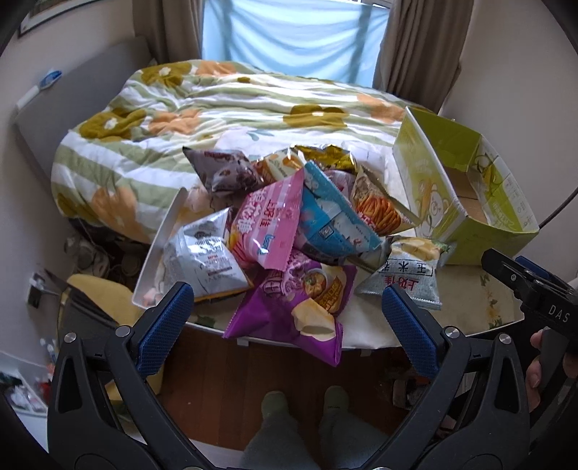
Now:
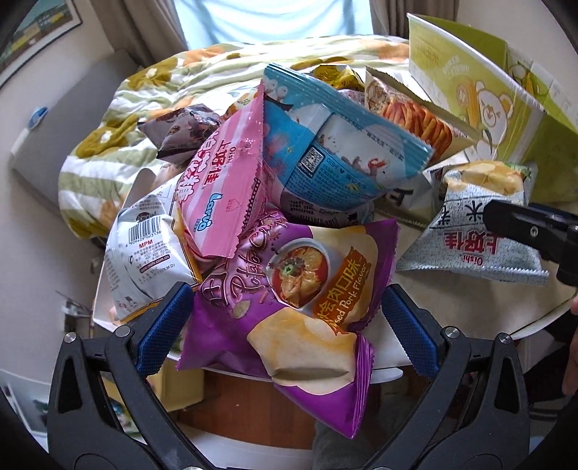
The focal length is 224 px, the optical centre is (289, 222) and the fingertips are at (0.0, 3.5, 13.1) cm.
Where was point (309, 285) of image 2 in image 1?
[317, 290]
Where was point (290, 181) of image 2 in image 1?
[312, 238]
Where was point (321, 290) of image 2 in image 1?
[321, 293]
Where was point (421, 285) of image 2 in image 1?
[367, 303]
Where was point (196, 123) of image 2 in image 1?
[241, 171]
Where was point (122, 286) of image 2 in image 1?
[186, 282]
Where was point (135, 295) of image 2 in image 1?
[195, 289]
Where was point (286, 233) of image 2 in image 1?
[310, 264]
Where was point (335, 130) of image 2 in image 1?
[341, 220]
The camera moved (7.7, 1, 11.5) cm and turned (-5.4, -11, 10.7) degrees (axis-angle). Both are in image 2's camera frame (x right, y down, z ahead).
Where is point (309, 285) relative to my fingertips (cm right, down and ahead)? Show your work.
In image 1: (317, 290)
Lens distortion: small
Corrected for the turn = (317, 290) rotated by (5.4, 11, -10.7) degrees = (372, 260)
Parallax in x = 372 - 309 = 63 px
Pixels from centre = 372 - 289 = 83 px
Depth = (focal length * move right - pixels from centre * move ahead) / parallax = (224 * 7.7 - 83 * 11.5) / 63 = (1724.8 - 954.5) / 63 = 770.3 / 63 = 12.2 cm
Right of the camera = (x - centre x) * depth / focal length = (309 - 289) * 12.2 / 224 = 1.1 cm
Down from the camera = (y - centre y) * depth / focal length = (285 - 222) * 12.2 / 224 = 3.4 cm
From the fingertips = (right, down, depth) - fingertips = (1.1, 3.4, 12.2) - (0.0, 3.5, 13.1) = (1.1, -0.1, -0.9) cm
Between the fingers? yes
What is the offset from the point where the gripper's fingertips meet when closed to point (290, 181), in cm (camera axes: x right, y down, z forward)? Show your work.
In image 1: (312, 238)
Lens distortion: small
Corrected for the turn = (312, 238) rotated by (5.4, 11, -10.7) degrees = (357, 208)
Parallax in x = 357 - 290 = 67 px
Pixels from centre = 357 - 289 = 68 px
Depth = (focal length * move right - pixels from centre * move ahead) / parallax = (224 * 7.7 - 68 * 11.5) / 67 = (1724.8 - 782) / 67 = 942.8 / 67 = 14.1 cm
Right of the camera = (x - centre x) * depth / focal length = (290 - 289) * 14.1 / 224 = 0.1 cm
Down from the camera = (y - centre y) * depth / focal length = (181 - 222) * 14.1 / 224 = -2.6 cm
From the fingertips = (right, down, depth) - fingertips = (0.1, -2.6, 14.1) - (0.0, 3.5, 13.1) = (0.1, -6.1, 1.0) cm
Between the fingers? no
